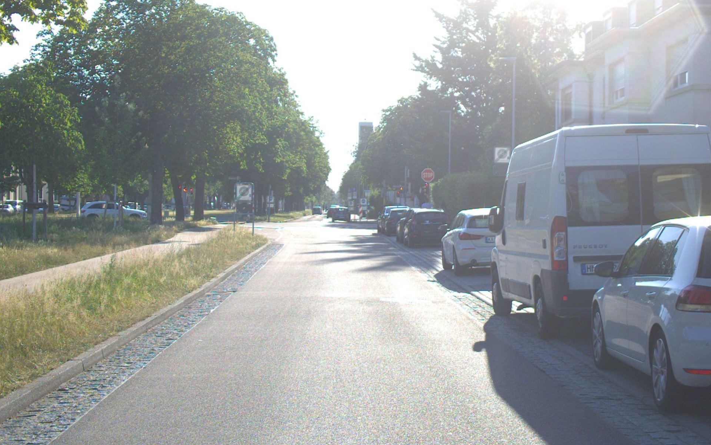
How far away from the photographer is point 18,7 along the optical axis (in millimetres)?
17653

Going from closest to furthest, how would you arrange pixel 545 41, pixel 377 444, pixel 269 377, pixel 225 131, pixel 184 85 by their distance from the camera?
pixel 377 444, pixel 269 377, pixel 184 85, pixel 225 131, pixel 545 41

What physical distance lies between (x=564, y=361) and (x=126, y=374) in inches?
171

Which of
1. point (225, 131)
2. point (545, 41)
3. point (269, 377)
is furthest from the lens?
point (545, 41)

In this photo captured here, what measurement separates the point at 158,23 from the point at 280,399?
1873 inches

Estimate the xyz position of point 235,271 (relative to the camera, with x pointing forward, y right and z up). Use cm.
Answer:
(2743, -258, -106)

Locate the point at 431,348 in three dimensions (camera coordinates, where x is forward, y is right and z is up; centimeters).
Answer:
(1358, 81, -133)

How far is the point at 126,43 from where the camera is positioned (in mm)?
57495

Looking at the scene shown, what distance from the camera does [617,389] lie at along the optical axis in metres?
10.8

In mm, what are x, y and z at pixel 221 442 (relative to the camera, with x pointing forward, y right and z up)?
(7955, -837, -1362)

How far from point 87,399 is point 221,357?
267cm

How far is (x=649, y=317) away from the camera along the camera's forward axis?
33.3ft

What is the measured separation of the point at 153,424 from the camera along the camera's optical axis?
28.1ft

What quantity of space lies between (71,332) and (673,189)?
6992mm

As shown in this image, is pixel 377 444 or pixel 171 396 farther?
pixel 171 396

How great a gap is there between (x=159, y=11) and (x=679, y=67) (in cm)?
2567

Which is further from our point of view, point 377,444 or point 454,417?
point 454,417

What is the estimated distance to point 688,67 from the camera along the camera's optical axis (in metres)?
37.8

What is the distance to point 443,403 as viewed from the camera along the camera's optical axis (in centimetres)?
956

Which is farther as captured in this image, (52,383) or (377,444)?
(52,383)

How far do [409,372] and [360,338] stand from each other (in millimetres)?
2757

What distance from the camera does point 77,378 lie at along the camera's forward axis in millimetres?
11095

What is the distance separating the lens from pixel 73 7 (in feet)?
60.6
